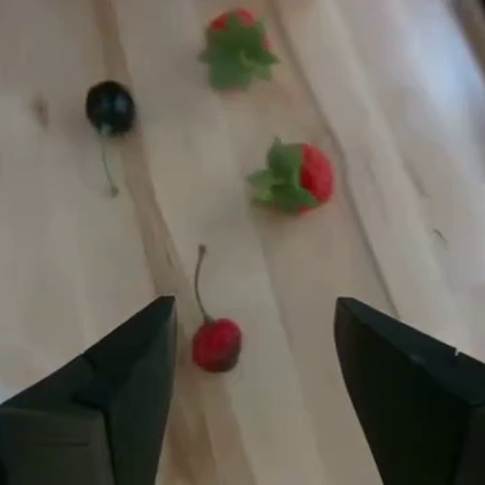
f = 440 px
1. Asked to hand over the right-hand one of the two as seen in the picture, which would you give, the red strawberry at 291,183 or the thin stem at 202,248?
The red strawberry
2. If one person said the red strawberry at 291,183 is left of the thin stem at 202,248 and another said the thin stem at 202,248 is left of the red strawberry at 291,183, which claim would be wrong, the second claim or the first claim?
The first claim
